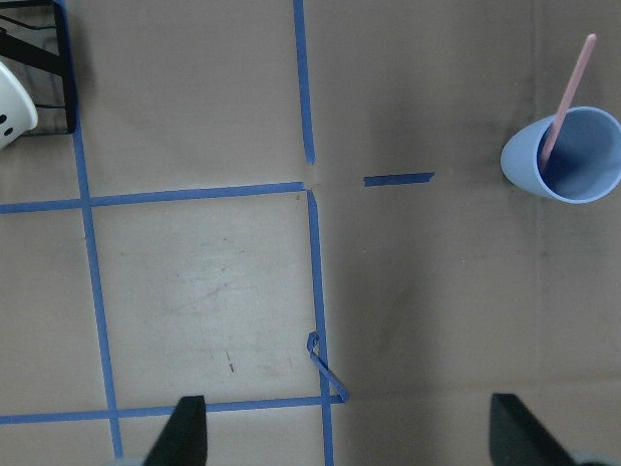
Could you tell me how far apart pixel column 125, row 434 and pixel column 402, row 157 really are (m)? Return JSON. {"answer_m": 0.437}
What depth would a depth sensor at the camera report for pixel column 471, row 336 (m)? Return JSON. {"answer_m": 0.507}
Work out how far pixel column 189, row 96 is from the camera's viewpoint. I need it in m. Return JSON. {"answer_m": 0.479}
Estimate depth: pixel column 1, row 192. I need it in m. Return JSON. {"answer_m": 0.495}
does the camera sit more than 0.76 meters from pixel column 556, row 219
Return JSON. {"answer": false}
Checking: how far is pixel column 335, row 9 from my camera right now (m)? Return JSON. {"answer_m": 0.464}
What's the depth to pixel column 402, row 157 (m)? Return JSON. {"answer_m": 0.483}
